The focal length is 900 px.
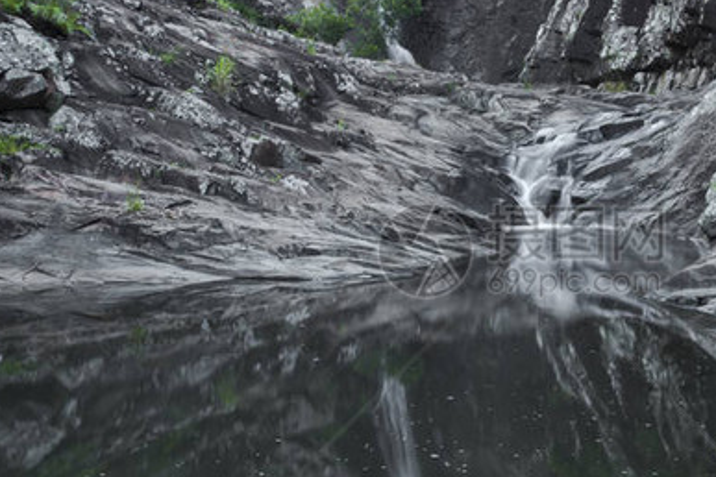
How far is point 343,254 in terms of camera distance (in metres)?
18.3

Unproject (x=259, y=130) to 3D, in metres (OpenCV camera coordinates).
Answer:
(-2.09, -2.42, 20.90)

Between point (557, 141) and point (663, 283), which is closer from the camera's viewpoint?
point (663, 283)

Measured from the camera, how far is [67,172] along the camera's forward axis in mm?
17951

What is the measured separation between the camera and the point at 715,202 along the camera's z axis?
1696cm

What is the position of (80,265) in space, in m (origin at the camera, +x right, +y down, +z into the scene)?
(-4.53, 0.46, 16.17)

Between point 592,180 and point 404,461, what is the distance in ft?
52.8

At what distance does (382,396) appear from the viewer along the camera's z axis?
9.47 metres

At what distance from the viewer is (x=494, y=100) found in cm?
2740

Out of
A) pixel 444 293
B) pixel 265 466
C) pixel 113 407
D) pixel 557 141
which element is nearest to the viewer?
pixel 265 466

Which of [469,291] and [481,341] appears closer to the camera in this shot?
[481,341]

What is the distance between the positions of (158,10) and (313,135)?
523cm

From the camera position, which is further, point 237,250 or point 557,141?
point 557,141

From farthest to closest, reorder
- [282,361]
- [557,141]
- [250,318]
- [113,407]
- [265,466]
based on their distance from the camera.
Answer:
[557,141], [250,318], [282,361], [113,407], [265,466]

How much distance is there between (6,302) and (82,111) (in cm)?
537

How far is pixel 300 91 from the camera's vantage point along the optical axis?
76.2 feet

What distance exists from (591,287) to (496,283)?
1.91 metres

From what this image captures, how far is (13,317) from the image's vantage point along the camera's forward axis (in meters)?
14.0

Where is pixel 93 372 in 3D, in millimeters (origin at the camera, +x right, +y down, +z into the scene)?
(-2910, 1522, 10839)

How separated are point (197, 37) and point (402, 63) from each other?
9596mm

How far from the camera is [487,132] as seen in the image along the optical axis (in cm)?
2550

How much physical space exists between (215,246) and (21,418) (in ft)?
28.0

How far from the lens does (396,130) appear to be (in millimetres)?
24175
